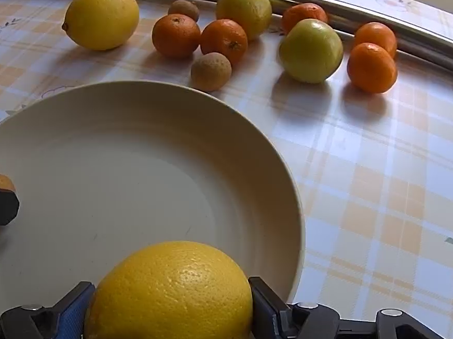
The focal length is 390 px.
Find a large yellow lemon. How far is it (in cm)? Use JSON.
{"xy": [169, 314], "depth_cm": 10.8}
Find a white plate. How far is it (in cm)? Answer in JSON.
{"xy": [115, 169], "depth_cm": 22.7}
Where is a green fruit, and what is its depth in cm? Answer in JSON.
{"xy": [311, 52], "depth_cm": 23.7}
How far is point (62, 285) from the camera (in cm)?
18.7
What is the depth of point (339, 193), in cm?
20.8
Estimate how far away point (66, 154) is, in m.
0.237
